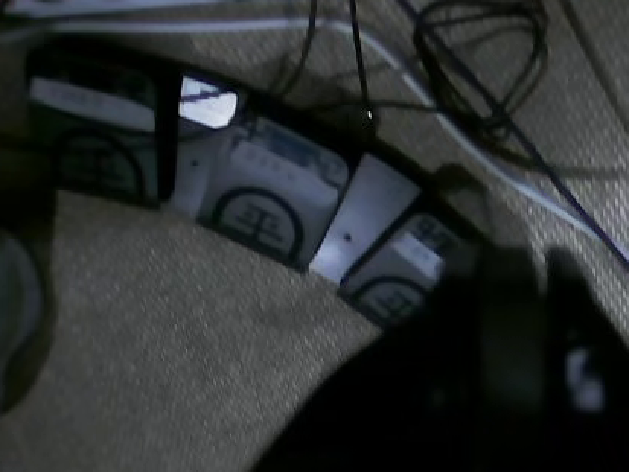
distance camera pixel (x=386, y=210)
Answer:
60.4 cm
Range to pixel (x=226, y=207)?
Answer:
63.6 cm
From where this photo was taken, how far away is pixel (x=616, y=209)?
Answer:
58.0 cm
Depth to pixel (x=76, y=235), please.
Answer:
70.7 cm
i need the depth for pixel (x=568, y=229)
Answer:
60.1 cm
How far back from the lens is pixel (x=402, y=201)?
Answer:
60.0 cm
